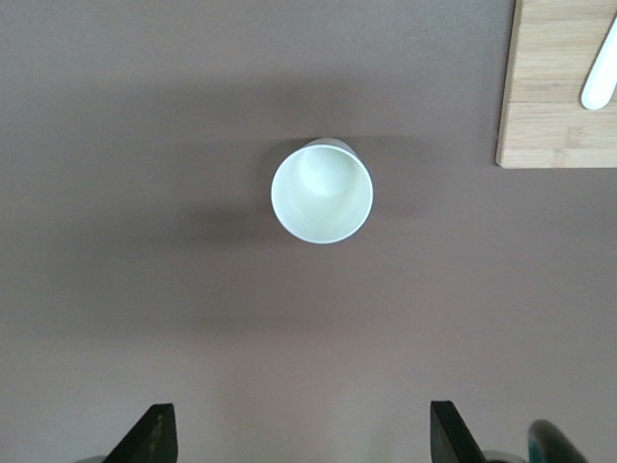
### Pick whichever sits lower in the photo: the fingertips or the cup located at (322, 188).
the fingertips

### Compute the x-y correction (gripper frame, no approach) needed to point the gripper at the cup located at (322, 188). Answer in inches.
right by 0.2, up by 3.5

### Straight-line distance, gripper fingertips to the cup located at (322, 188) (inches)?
10.2

